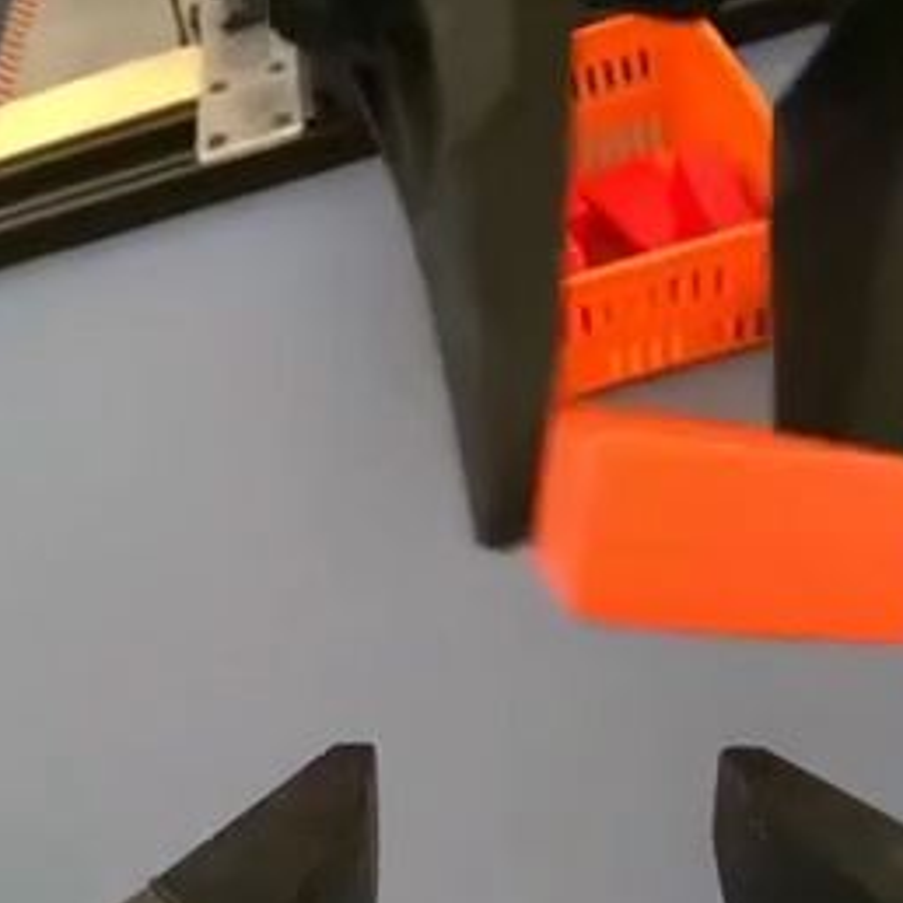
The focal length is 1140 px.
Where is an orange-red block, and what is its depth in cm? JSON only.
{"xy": [722, 530], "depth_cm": 9.4}
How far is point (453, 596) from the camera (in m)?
0.352
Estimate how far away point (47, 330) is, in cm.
49.7
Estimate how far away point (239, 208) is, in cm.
52.1
